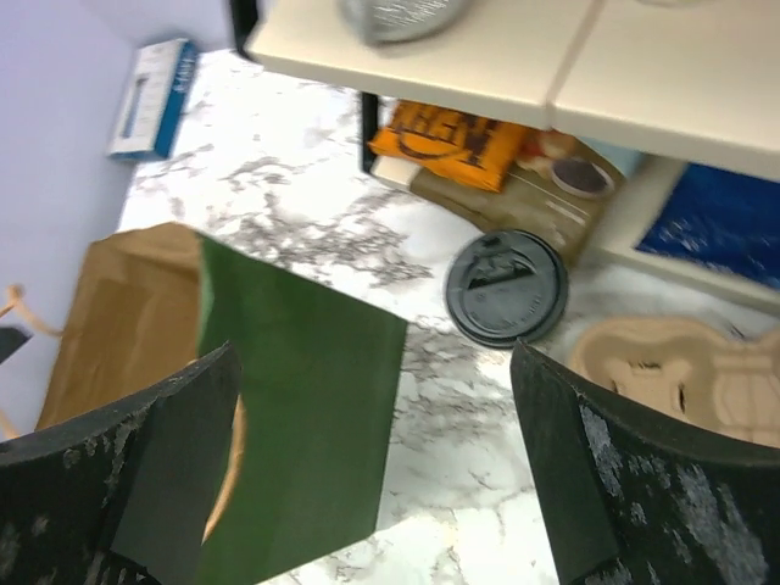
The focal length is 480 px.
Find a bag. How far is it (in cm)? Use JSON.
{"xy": [163, 293], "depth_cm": 33.8}
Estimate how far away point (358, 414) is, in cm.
41.4
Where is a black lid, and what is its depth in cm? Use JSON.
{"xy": [507, 280], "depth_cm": 34.2}
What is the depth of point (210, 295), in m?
0.265
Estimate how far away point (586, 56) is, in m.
0.231
